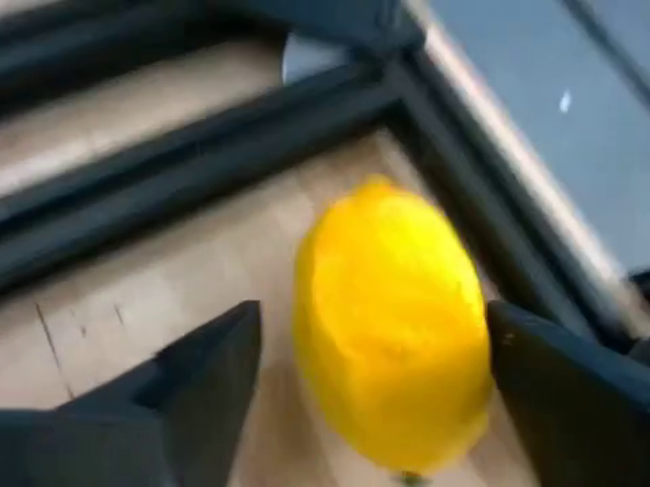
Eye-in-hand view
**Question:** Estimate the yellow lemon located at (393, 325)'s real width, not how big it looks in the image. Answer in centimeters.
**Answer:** About 4.3 cm.

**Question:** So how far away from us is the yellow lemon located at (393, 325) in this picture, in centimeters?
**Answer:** About 8.6 cm.

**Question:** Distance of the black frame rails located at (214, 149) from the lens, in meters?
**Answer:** About 0.126 m.

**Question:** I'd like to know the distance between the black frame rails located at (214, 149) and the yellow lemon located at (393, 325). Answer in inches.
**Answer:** About 3.0 in.

